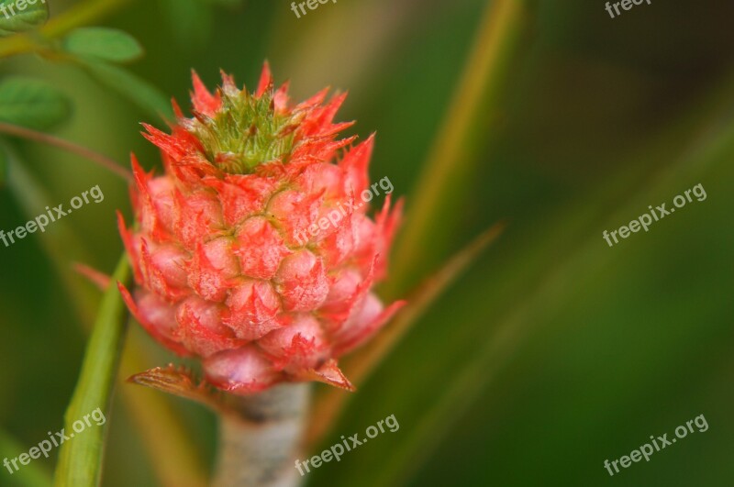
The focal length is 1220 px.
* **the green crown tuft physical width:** 1.9 centimeters
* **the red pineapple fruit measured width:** 5.3 centimeters
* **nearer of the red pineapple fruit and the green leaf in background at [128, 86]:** the red pineapple fruit
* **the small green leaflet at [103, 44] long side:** 1.7 centimeters
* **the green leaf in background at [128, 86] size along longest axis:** 2.4 centimeters
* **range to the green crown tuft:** 22.6 centimeters
